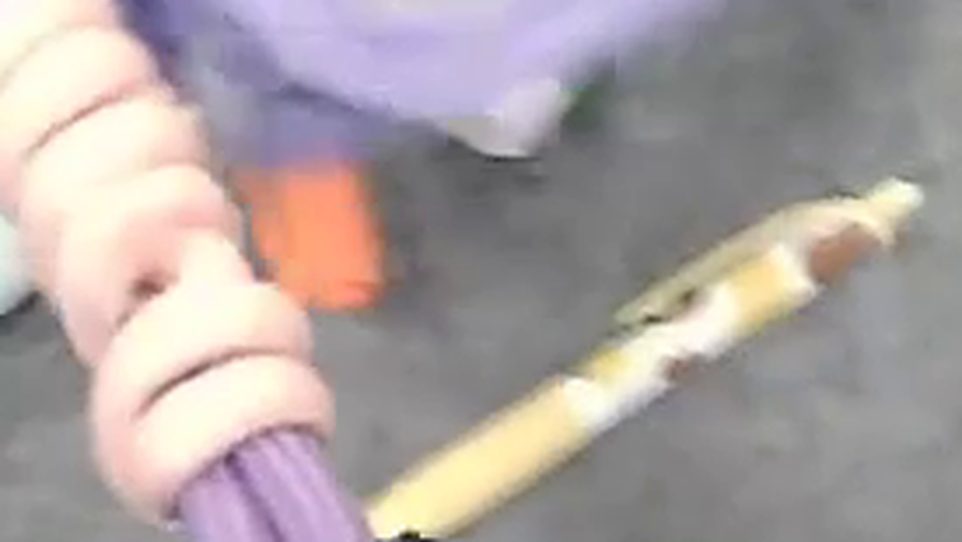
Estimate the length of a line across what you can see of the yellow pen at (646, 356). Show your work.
True size ≈ 1.6 cm
Opposite edges: (619, 316), (668, 389)
Apparent size = √((668 - 619)² + (389 - 316)²) = 88 px
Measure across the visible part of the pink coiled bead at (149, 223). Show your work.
True size ≈ 1.6 cm
Opposite edges: (38, 276), (224, 189)
Apparent size = √((224 - 38)² + (276 - 189)²) = 205 px
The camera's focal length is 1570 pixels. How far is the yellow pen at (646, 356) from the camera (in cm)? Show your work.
Depth = focal length × true size / apparent size = 1570 × 1.6 / 88 = 28.5 cm
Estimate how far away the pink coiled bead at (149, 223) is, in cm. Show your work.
Depth = focal length × true size / apparent size = 1570 × 1.6 / 205 = 12.3 cm
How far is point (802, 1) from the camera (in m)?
0.293
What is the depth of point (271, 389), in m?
0.114
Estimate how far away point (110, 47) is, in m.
0.121
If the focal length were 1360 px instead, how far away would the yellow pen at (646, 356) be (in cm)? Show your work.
Depth = focal length × true size / apparent size = 1360 × 1.6 / 88 = 24.7 cm
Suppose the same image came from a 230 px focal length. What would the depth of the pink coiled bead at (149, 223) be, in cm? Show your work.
Depth = focal length × true size / apparent size = 230 × 1.6 / 205 = 1.8 cm
